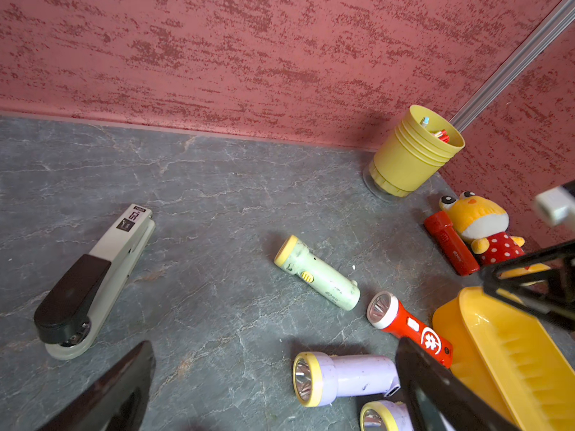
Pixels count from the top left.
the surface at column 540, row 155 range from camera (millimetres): 588
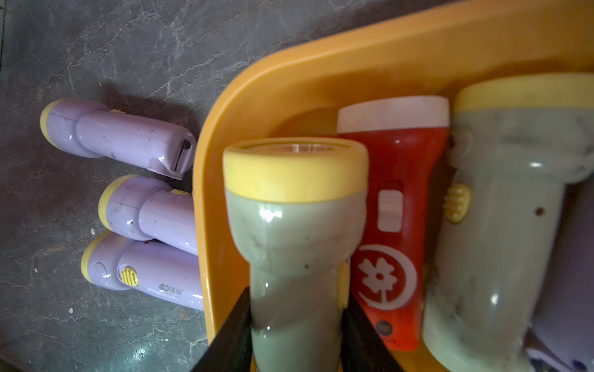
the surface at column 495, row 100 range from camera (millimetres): 73
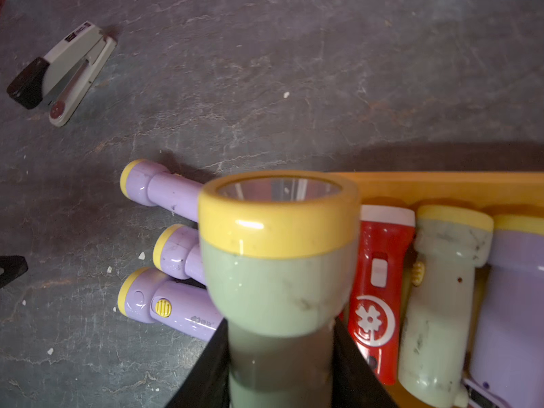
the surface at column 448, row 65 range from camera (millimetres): 208
